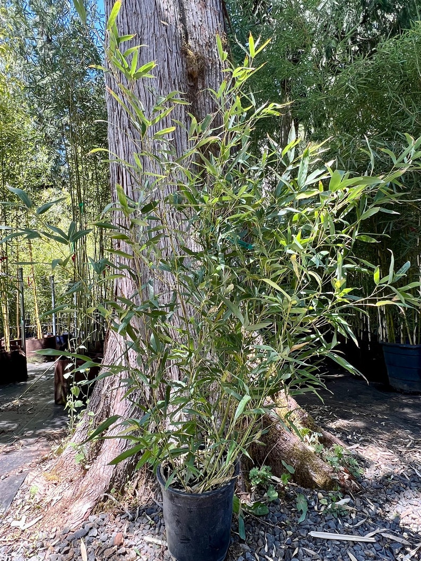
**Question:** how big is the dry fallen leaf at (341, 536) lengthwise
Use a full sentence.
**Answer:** At its longest, the dry fallen leaf at (341, 536) measures roughly 0.24 m.

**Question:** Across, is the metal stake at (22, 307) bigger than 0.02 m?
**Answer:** Yes.

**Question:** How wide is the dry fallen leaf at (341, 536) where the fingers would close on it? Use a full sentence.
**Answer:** Edge to edge, the dry fallen leaf at (341, 536) spans 0.02 m.

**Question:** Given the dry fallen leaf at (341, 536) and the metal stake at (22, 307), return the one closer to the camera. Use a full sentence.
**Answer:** Depth-wise, of the dry fallen leaf at (341, 536) and the metal stake at (22, 307), the nearer is the dry fallen leaf.

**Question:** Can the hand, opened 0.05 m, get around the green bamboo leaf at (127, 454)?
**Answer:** Yes.

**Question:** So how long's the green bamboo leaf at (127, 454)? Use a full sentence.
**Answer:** The real-world length of the green bamboo leaf at (127, 454) comes to approximately 0.12 m.

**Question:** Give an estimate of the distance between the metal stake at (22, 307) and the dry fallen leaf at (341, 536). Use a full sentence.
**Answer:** From the metal stake at (22, 307) to the dry fallen leaf at (341, 536) it is 3.59 m.

